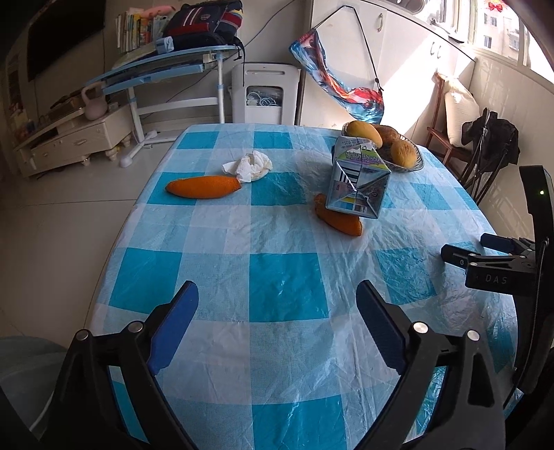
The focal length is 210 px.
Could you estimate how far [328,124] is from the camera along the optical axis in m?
1.13

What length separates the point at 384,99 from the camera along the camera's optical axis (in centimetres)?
97.4

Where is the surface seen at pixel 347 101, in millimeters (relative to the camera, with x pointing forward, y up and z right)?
(950, 653, 382)

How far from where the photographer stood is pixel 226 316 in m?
0.13

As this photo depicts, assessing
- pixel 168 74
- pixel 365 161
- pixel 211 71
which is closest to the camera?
pixel 365 161

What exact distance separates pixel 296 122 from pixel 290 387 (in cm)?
126.9

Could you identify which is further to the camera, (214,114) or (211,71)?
(214,114)

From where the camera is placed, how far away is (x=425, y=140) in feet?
3.72

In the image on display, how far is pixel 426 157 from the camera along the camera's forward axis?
1.060 ft

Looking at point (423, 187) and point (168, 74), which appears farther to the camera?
point (168, 74)

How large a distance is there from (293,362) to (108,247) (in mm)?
842

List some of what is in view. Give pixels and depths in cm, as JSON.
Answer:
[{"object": "toppled carton", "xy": [357, 180], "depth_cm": 14.9}]

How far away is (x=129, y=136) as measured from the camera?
113.3cm

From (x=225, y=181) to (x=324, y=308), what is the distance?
142 mm

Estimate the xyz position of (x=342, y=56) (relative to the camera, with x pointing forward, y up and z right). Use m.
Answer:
(0.802, 0.869, 0.344)

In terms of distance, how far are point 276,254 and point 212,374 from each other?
0.10 metres

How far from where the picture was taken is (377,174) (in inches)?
5.56

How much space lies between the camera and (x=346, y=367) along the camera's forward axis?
0.11 meters
